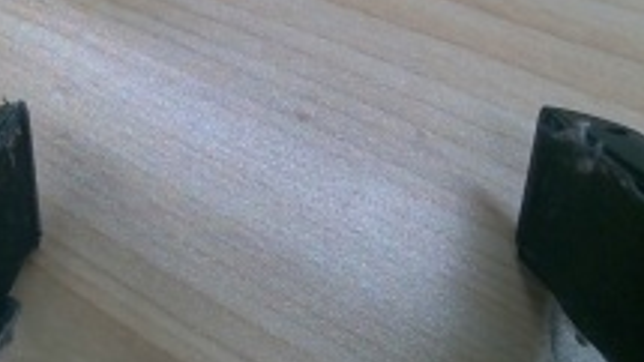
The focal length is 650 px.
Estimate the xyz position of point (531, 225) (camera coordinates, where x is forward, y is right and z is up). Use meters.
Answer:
(0.102, 0.030, -0.006)

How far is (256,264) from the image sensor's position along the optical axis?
102mm

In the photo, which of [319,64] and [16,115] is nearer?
[16,115]

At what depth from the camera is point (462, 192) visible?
112 mm

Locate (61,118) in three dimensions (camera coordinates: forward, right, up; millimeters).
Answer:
(107, -45, 11)

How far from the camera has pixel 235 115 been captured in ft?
0.366

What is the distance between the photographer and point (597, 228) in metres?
0.082

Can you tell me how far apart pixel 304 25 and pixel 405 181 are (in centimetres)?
3.5

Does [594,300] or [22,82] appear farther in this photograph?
[22,82]

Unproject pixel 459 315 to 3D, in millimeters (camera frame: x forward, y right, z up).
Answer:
(104, 20, -20)

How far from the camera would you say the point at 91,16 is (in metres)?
0.115

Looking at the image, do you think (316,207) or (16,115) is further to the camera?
(316,207)

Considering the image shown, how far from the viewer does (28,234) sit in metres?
0.097

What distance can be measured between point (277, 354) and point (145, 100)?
0.048 meters

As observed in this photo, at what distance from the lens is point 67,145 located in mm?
105

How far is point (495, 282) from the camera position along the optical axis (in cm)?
10.7

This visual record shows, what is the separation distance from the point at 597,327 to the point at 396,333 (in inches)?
1.11

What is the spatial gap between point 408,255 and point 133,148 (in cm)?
4.8

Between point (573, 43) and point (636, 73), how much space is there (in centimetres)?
1.2

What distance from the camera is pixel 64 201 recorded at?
0.333 ft

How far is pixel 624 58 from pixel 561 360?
0.189 feet
